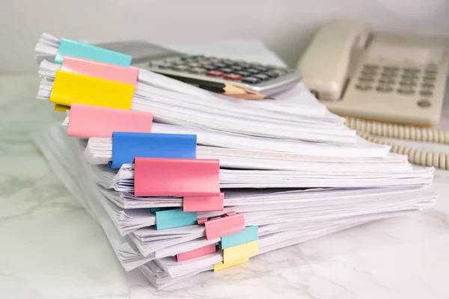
- Find the distance between the surface at x=411, y=179 and the camera. [centimetres] No need to be exact.
- 48 centimeters
- does the pencil sit further than 20 centimeters away from the lens
(Y/N)
- Y
- Check whether the distance from the camera to the surface at x=151, y=184 is below 90 centimeters. (Y/N)
- Y
- distance from camera to the calculator located at x=206, y=67 (centimetres)? No need to be exact.
- 54 centimeters
